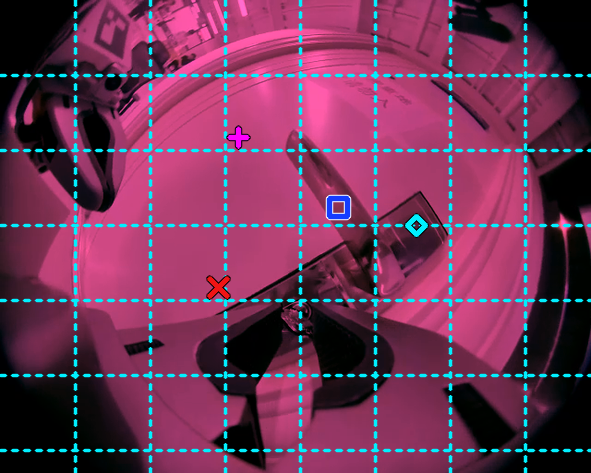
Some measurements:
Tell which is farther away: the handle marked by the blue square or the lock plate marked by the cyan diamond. the lock plate
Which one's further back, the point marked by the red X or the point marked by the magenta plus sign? the point marked by the magenta plus sign
